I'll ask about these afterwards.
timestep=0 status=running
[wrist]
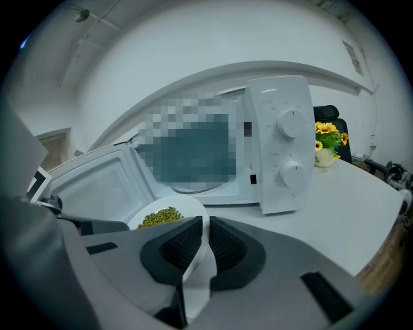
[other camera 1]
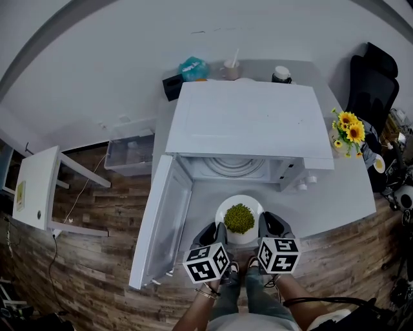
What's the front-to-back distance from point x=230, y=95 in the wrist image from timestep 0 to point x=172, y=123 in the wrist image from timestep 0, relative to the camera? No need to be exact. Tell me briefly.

I'd say 49mm.

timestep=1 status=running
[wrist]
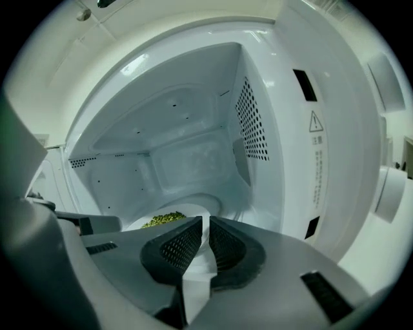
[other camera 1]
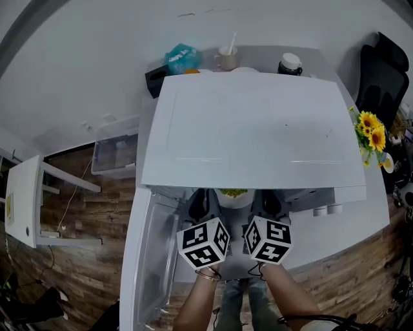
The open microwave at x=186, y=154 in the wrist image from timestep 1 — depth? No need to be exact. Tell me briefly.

Around 316mm.

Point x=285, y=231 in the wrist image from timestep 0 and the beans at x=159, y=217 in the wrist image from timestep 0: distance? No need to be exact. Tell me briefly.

223mm or so.

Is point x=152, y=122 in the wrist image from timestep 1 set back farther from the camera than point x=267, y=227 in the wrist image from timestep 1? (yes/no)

Yes

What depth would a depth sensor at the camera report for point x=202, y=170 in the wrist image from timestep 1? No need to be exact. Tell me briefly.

320mm, roughly.

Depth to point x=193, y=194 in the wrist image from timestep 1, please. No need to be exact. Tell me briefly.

285mm.

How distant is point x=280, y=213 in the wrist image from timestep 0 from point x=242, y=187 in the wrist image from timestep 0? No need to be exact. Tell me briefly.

About 105mm apart.

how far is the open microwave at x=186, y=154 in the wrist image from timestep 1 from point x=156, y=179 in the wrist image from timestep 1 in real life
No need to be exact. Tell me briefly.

Looks like 151mm.

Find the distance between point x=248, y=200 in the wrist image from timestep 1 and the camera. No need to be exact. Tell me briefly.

Its depth is about 158mm.

